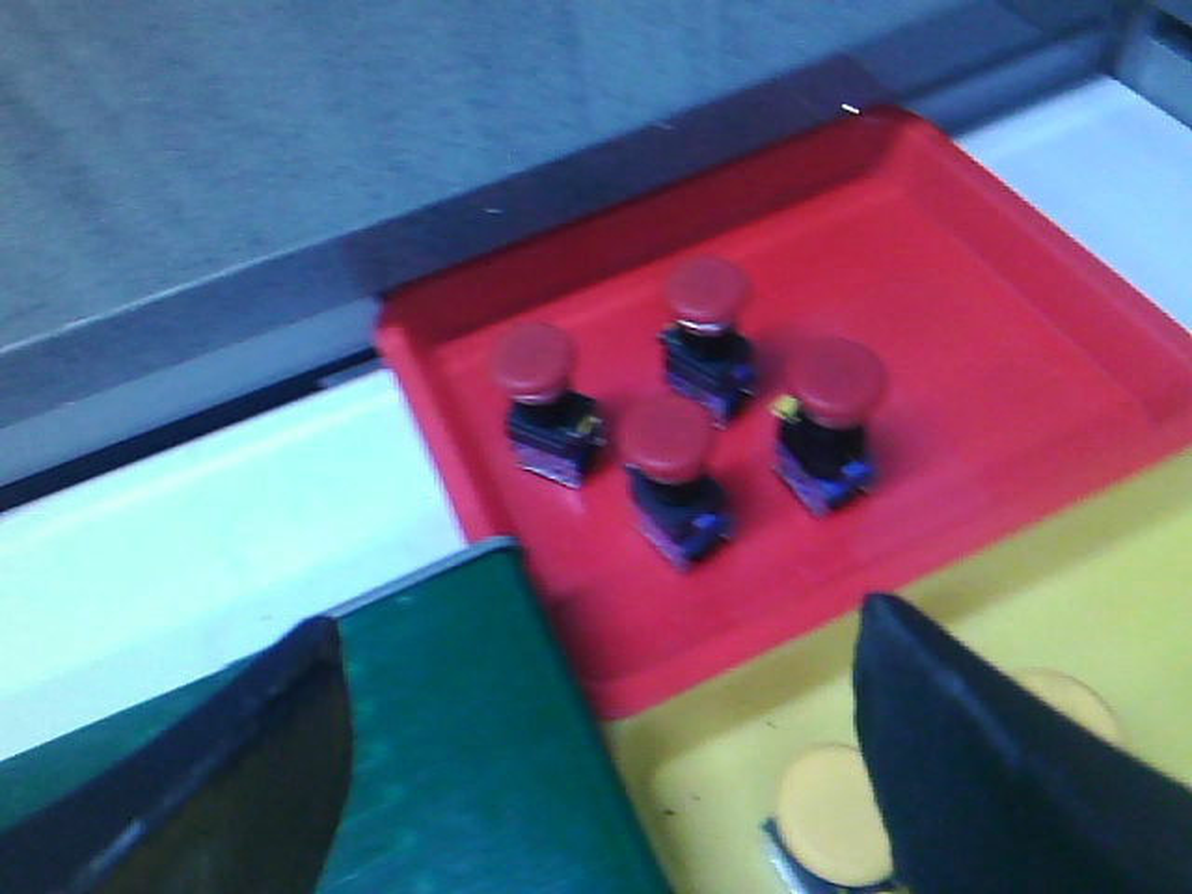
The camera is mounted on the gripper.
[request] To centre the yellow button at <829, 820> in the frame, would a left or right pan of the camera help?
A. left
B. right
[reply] B.
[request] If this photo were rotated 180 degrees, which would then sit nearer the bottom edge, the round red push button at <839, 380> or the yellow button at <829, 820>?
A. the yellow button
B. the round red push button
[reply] B.
